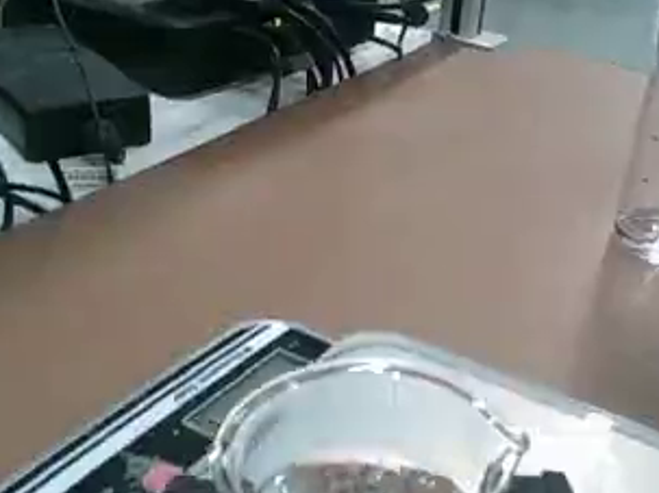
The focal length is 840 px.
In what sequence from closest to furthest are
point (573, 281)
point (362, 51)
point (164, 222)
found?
point (573, 281) → point (164, 222) → point (362, 51)

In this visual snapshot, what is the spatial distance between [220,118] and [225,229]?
20.3 centimetres

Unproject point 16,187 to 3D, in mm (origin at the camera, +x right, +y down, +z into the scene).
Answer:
(-173, -33, 490)

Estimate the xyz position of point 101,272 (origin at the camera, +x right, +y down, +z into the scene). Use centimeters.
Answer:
(-10.8, 1.3, 41.9)

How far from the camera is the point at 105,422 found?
29.6cm

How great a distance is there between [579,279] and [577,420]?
17.0 cm

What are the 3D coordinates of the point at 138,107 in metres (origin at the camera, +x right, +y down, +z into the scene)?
(-0.126, -0.093, 0.578)

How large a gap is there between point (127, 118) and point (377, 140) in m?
0.169

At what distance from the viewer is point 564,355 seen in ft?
1.230

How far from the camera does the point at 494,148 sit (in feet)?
1.944

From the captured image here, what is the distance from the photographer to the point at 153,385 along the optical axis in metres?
0.313

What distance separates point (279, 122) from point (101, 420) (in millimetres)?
355

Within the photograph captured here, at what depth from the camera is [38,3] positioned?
722 millimetres

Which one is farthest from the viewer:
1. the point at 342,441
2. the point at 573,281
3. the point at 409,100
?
the point at 409,100

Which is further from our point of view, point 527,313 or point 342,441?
point 527,313

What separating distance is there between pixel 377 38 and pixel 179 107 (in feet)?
0.770

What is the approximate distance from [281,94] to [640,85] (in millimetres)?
329

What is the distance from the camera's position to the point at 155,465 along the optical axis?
27.7cm

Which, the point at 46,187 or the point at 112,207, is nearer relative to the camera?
the point at 112,207

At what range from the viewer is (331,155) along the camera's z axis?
567mm

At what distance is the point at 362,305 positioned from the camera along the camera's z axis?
40.3cm

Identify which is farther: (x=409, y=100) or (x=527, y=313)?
(x=409, y=100)

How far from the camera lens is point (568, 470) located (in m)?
0.261
